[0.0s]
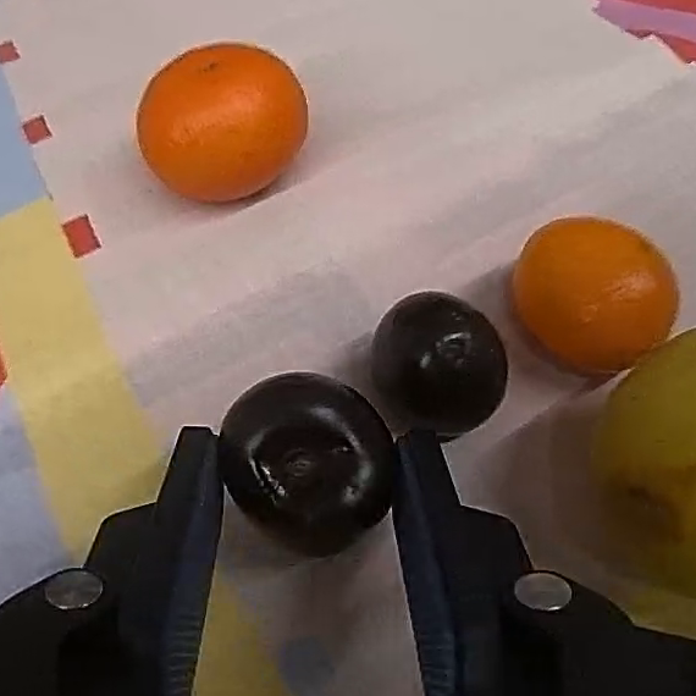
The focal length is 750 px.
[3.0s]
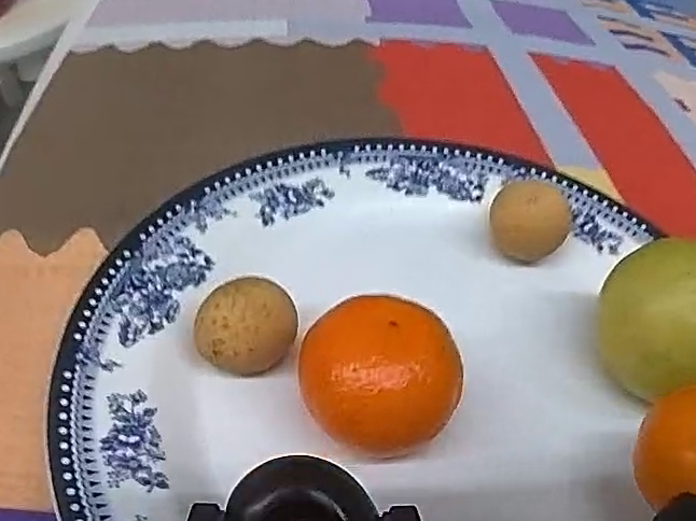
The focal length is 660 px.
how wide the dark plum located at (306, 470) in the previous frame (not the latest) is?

I'd put it at 2.7cm.

